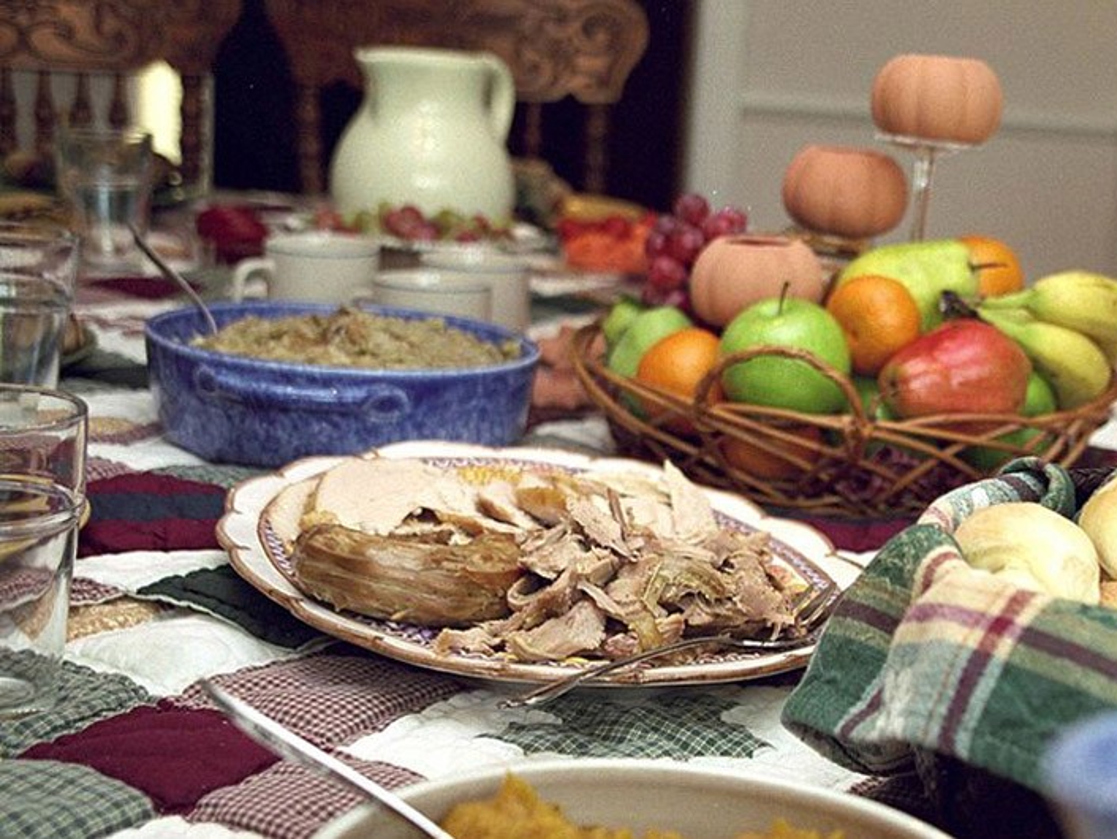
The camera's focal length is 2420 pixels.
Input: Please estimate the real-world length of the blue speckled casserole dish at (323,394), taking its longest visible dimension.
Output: 0.24 metres
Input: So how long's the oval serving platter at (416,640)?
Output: 0.34 metres
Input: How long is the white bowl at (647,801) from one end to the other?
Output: 0.25 metres
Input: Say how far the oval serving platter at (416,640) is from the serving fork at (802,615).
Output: 0.20 metres
